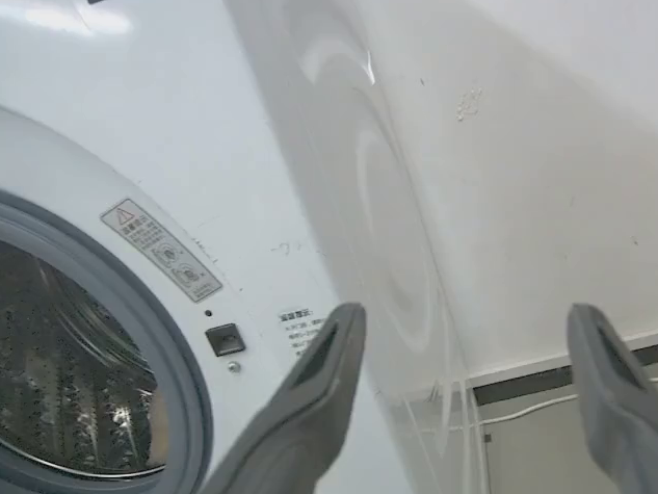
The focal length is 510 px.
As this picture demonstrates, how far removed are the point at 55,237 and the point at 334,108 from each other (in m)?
0.222

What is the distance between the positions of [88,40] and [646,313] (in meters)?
0.866

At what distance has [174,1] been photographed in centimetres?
29.9

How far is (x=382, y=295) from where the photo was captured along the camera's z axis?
0.429 meters

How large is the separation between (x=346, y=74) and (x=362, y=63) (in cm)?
12.4

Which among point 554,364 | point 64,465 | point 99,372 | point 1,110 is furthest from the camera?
point 554,364

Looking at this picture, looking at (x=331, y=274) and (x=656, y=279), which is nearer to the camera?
(x=331, y=274)

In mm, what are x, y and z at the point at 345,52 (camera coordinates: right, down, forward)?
(20, -206, 570)

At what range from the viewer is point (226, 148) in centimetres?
31.7

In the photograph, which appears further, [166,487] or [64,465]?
[64,465]

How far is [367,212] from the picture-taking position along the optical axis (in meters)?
0.462

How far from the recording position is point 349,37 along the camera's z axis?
62.8 centimetres

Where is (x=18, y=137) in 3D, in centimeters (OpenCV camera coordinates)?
(-18.5, -6.5, 36.4)

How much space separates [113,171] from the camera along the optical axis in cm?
34.0

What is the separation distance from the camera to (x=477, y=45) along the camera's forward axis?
758mm

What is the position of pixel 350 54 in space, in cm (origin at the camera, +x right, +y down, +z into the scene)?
(2.6, -21.2, 59.2)

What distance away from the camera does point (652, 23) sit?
2.238 ft

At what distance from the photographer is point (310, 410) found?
8.0 centimetres

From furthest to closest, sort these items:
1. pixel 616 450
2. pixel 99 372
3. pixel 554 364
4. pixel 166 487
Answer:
pixel 554 364
pixel 99 372
pixel 166 487
pixel 616 450

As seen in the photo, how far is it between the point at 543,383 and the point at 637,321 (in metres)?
0.210

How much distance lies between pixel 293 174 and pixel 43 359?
491mm

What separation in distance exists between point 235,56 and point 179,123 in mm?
50

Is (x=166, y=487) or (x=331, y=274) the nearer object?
(x=331, y=274)
